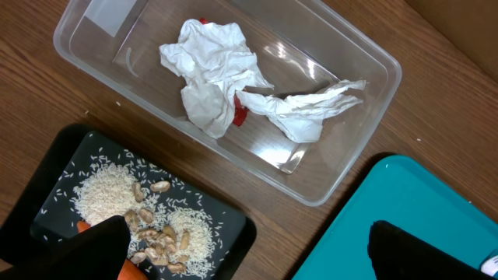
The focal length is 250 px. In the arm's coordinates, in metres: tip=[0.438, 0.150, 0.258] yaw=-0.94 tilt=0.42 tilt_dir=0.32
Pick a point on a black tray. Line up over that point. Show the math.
Black tray: at (52, 229)
Spot straight below the gripper: (225, 157)
Offset right in the image: about -0.227 m
Offset up in the image: about -0.098 m
Image right, in the arm's axes = (cos(yaw), sin(yaw)) = (cos(-0.94), sin(-0.94)) = (0.590, -0.808)
Image up, in the arm's axes = (-sin(yaw), cos(yaw)) = (0.808, 0.590)
Move = offset right * image right + offset up * image up = -0.227 * (0.590, -0.808) + (-0.098) * (0.808, 0.590) = (-0.213, 0.126) m
New position = tip + move = (0.438, 0.150) + (-0.213, 0.126) = (0.225, 0.276) m
Distance to move = sqrt((-0.213)^2 + 0.126^2) = 0.247 m
Lined up already (within 0.02 m)? 0.247 >= 0.02, so no
